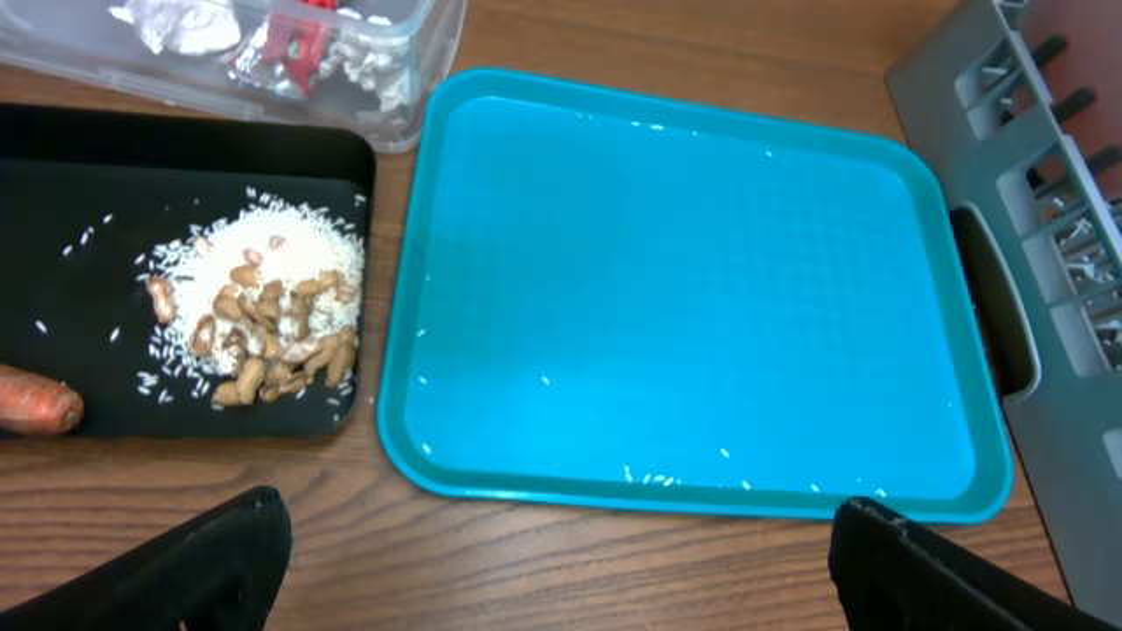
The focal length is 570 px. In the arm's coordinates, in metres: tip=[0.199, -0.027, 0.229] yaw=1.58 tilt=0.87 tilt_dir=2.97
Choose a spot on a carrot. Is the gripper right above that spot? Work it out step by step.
Carrot: at (41, 404)
Where the gripper would land: (470, 543)
Error right in the picture ≈ -0.207 m
Error up in the picture ≈ 0.058 m
Picture right, in the arm's axes = (cos(yaw), sin(yaw)) = (cos(1.58), sin(1.58)) = (-0.009, 1.000)
Picture up, in the arm's axes = (-sin(yaw), cos(yaw)) = (-1.000, -0.009)
Move = error right × picture right + error up × picture up = -0.207 × (-0.009, 1.000) + 0.058 × (-1.000, -0.009) = (-0.056, -0.208) m
Goal = tip + move = (0.199, -0.027) + (-0.056, -0.208) = (0.143, -0.235) m
Distance to move = √((-0.056)² + (-0.208)²) = 0.215 m
Lined up (within 0.02 m)? 0.215 ≥ 0.02, so no
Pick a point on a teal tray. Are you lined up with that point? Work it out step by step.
Teal tray: at (684, 344)
Where the gripper would land: (470, 543)
Error right in the picture ≈ 0.133 m
Error up in the picture ≈ 0.125 m
Picture right, in the arm's axes = (cos(yaw), sin(yaw)) = (cos(1.58), sin(1.58)) = (-0.009, 1.000)
Picture up, in the arm's axes = (-sin(yaw), cos(yaw)) = (-1.000, -0.009)
Move = error right × picture right + error up × picture up = 0.133 × (-0.009, 1.000) + 0.125 × (-1.000, -0.009) = (-0.126, 0.132) m
Goal = tip + move = (0.199, -0.027) + (-0.126, 0.132) = (0.073, 0.105) m
Distance to move = √((-0.126)² + 0.132²) = 0.182 m
Lined up (within 0.02 m)? 0.182 ≥ 0.02, so no
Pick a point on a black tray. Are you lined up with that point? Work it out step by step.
Black tray: at (158, 169)
Where the gripper would land: (470, 543)
Error right in the picture ≈ -0.208 m
Error up in the picture ≈ 0.215 m
Picture right, in the arm's axes = (cos(yaw), sin(yaw)) = (cos(1.58), sin(1.58)) = (-0.009, 1.000)
Picture up, in the arm's axes = (-sin(yaw), cos(yaw)) = (-1.000, -0.009)
Move = error right × picture right + error up × picture up = -0.208 × (-0.009, 1.000) + 0.215 × (-1.000, -0.009) = (-0.213, -0.210) m
Goal = tip + move = (0.199, -0.027) + (-0.213, -0.210) = (-0.014, -0.237) m
Distance to move = √((-0.213)² + (-0.210)²) = 0.299 m
Lined up (within 0.02 m)? 0.299 ≥ 0.02, so no
